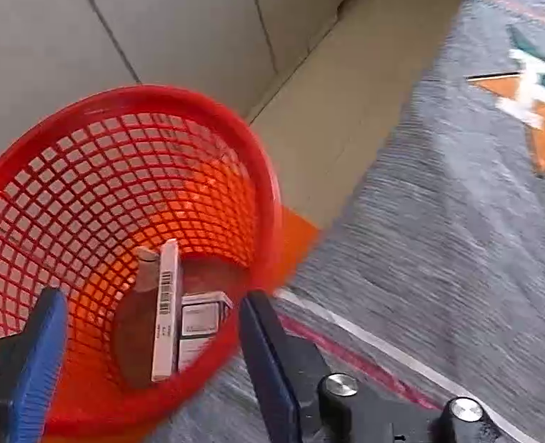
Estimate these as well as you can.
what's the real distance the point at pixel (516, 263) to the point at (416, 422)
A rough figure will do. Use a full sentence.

The real-world distance between the point at pixel (516, 263) and the point at (416, 422) is approximately 5 inches.

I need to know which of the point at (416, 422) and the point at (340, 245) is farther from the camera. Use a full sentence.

Between the point at (416, 422) and the point at (340, 245), the more distant from the lens is the point at (340, 245).

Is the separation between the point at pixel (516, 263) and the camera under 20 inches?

Yes

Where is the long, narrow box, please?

It is inside the round mesh basket, next to a smaller whitish box.

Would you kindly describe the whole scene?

A round basket with mesh sides holds a few small boxes or packets, and it sits beside a grey cloth with light and dark red stripes. Dark gripper fingers reach in from the bottom edge, and some orange, white and green items lie at the upper right. A plain pale surface is visible in the background.

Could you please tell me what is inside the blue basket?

The basket is actually red, and it holds a few small items, including a long, narrow whitish box.

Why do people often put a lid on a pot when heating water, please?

A lid keeps heat in, so the water comes to the boil faster.

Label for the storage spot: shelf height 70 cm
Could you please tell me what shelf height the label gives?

70 cm

